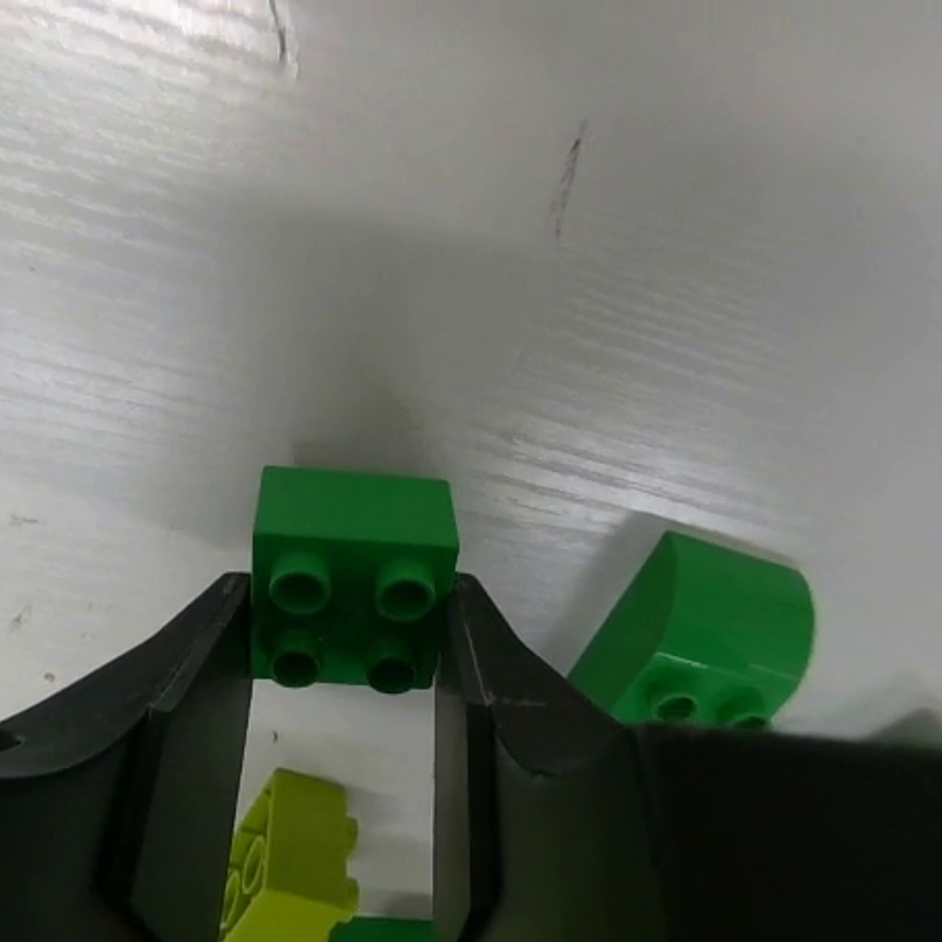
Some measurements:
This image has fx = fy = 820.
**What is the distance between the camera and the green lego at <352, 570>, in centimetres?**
13 centimetres

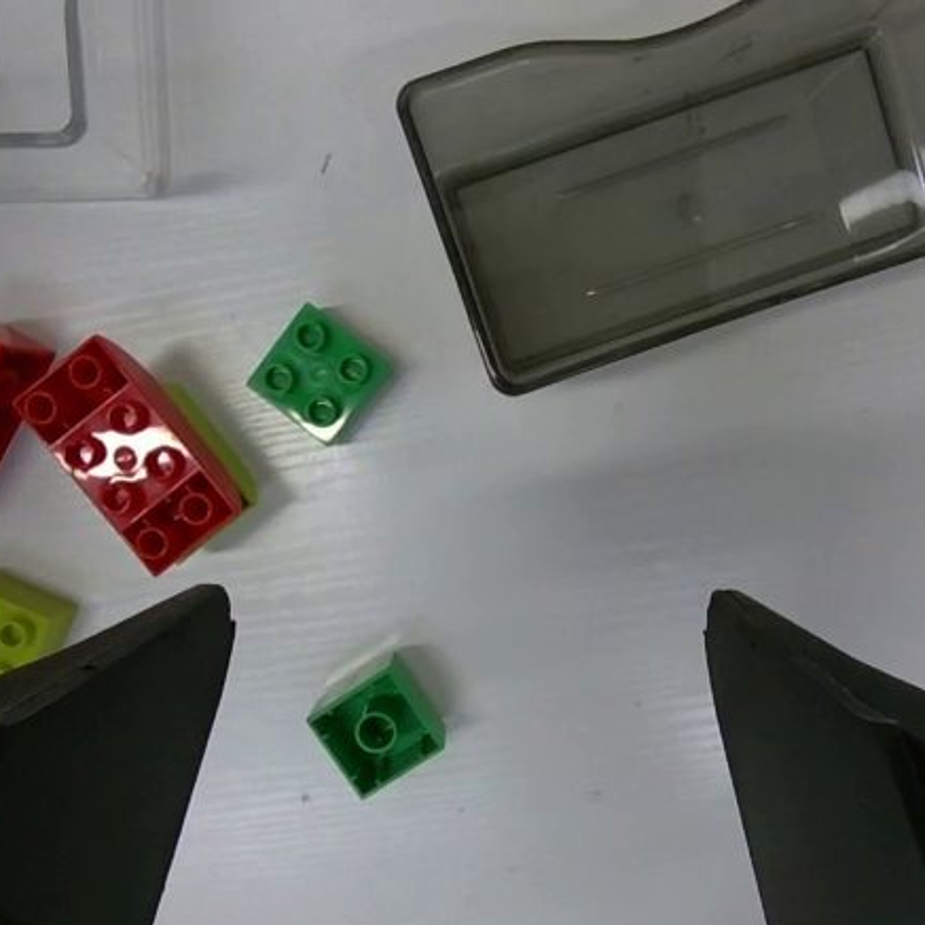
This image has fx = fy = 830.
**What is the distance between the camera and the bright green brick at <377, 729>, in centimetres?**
27 centimetres

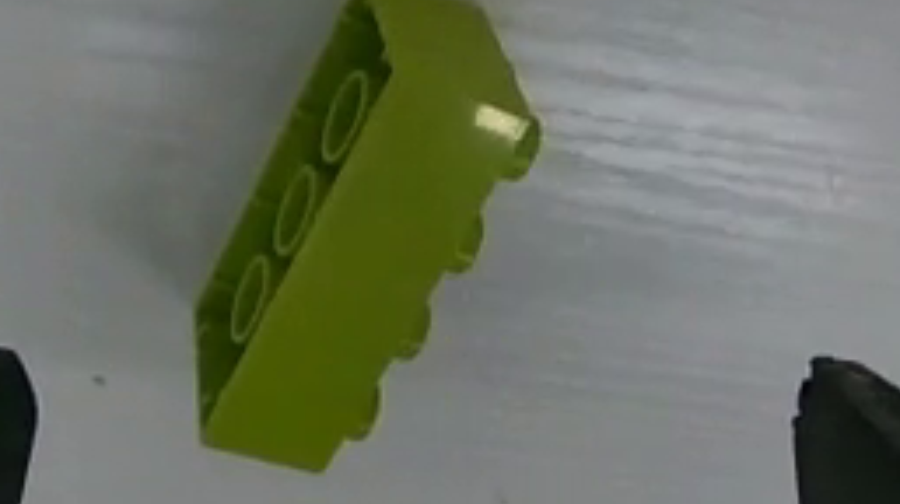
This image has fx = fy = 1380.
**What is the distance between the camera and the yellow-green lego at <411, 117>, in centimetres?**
17 centimetres

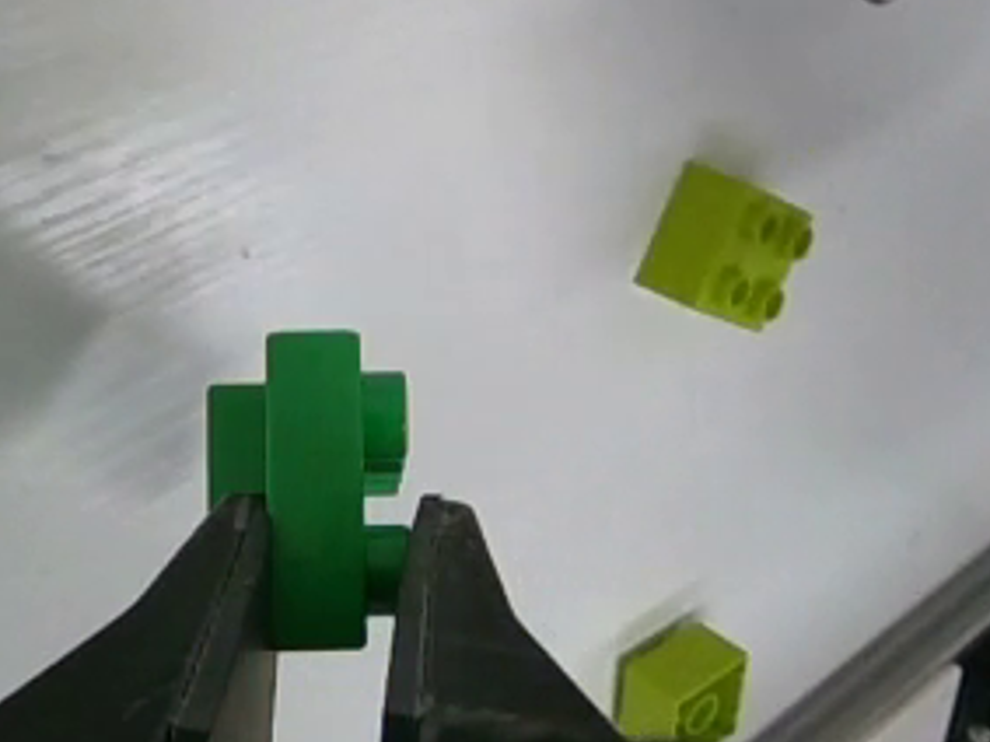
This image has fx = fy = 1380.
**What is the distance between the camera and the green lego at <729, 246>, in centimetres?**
31 centimetres

